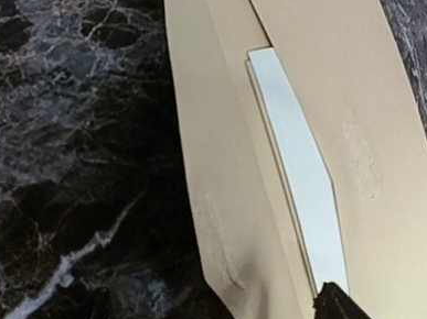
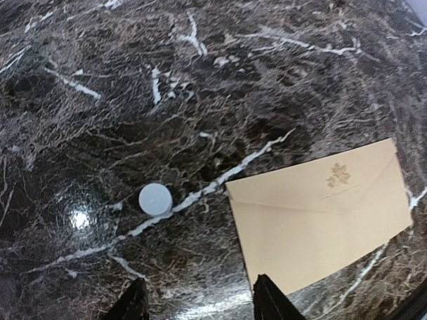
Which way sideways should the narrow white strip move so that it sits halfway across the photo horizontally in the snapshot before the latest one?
left

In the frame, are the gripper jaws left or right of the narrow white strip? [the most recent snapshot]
right

